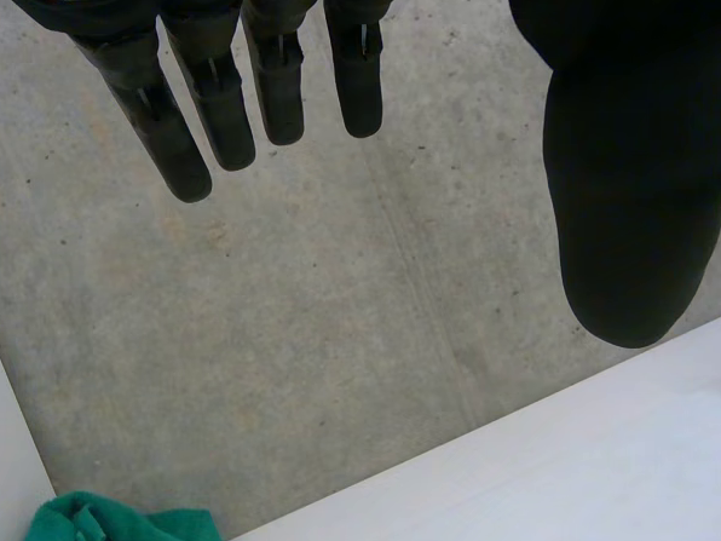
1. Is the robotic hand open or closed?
Open, with fingers extended
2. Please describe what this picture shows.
The picture shows the black fingers of a robotic hand above a grey, speckled floor, with white surfaces along the lower edges and a piece of green fabric in the bottom left corner.
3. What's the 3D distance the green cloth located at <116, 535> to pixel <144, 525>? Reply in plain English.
I'd say 0.029 m.
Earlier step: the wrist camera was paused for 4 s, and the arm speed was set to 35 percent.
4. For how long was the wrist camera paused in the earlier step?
4 s
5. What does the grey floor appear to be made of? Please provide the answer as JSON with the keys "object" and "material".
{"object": "grey floor", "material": "concrete"}
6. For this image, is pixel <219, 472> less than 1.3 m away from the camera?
Yes.
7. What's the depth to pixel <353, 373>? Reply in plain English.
The depth is 0.690 m.
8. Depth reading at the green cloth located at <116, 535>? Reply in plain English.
The depth is 0.519 m.
